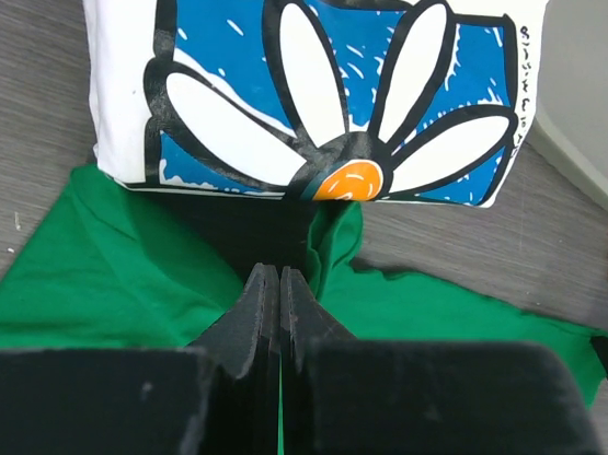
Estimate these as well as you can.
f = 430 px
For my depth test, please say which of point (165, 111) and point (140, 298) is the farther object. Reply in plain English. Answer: Point (140, 298) is the farther one.
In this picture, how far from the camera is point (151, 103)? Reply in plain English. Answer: Maybe 17.0cm.
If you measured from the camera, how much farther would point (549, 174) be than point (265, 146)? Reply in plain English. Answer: 18.6cm.
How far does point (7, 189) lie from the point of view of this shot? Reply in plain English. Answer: Looks like 23.1cm.
